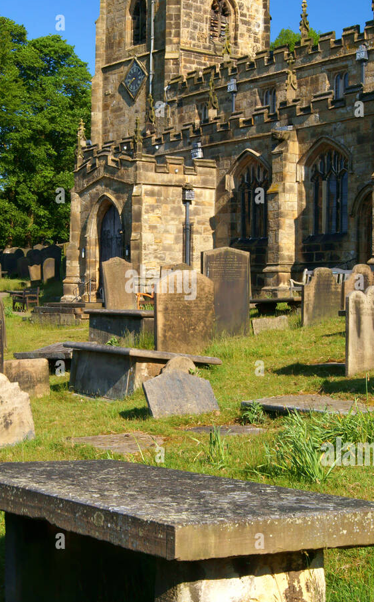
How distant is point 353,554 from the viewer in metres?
4.36

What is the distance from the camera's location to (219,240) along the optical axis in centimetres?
2666

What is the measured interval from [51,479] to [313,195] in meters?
20.6

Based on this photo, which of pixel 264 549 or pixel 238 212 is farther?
pixel 238 212

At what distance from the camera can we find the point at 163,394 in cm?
896

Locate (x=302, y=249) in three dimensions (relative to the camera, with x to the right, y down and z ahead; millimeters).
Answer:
(3327, -1482, 24035)

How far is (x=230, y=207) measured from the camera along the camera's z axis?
86.2 ft

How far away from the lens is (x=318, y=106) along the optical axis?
23198 mm

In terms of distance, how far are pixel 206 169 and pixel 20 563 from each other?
23.1 meters

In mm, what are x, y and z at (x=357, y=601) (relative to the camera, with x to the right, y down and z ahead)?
(777, 1371, 3795)

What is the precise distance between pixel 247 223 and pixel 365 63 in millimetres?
6999

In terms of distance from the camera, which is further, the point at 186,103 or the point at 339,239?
the point at 186,103

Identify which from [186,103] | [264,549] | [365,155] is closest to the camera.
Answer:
[264,549]

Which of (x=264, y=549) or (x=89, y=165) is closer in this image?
(x=264, y=549)

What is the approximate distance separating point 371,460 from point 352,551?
1675mm

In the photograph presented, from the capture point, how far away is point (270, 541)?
322 centimetres

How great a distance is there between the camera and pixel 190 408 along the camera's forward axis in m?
8.91

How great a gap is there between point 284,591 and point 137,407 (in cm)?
614

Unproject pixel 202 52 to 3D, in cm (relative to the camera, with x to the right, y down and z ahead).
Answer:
(71, -1117, 3744)

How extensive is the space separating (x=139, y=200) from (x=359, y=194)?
648cm

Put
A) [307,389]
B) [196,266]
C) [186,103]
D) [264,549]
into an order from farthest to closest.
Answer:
1. [186,103]
2. [196,266]
3. [307,389]
4. [264,549]

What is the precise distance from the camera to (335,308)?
1547cm

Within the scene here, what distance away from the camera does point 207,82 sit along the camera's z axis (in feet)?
113
